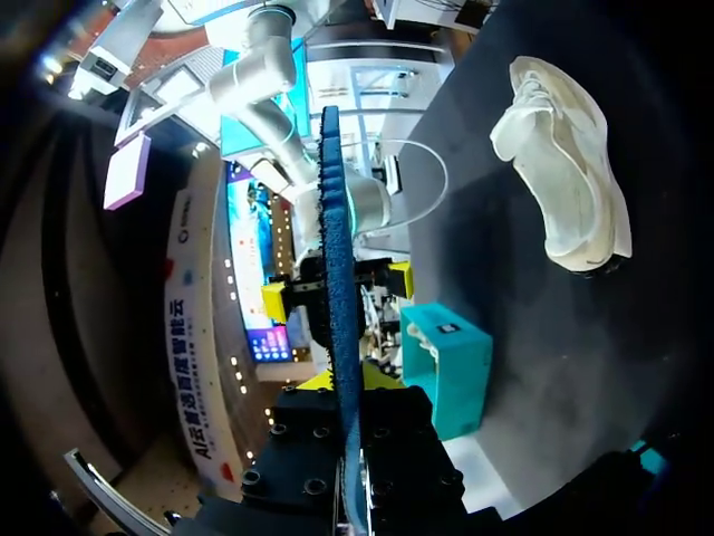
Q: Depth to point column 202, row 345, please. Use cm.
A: 485.2 centimeters
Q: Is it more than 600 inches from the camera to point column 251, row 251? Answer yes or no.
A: No
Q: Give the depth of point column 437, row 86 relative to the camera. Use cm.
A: 158.4 centimeters
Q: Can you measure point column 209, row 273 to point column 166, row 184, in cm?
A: 263.2 centimeters
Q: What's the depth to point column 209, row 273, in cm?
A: 502.1 centimeters
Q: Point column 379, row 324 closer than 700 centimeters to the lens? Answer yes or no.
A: Yes
